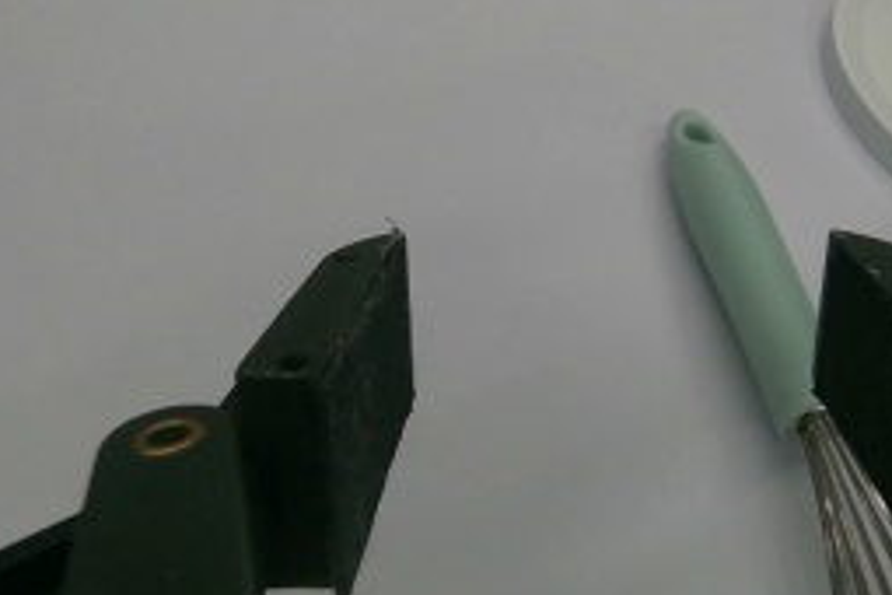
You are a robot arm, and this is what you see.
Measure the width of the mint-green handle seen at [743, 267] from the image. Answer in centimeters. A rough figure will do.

2 cm

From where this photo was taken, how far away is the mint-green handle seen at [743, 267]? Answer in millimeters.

212 mm

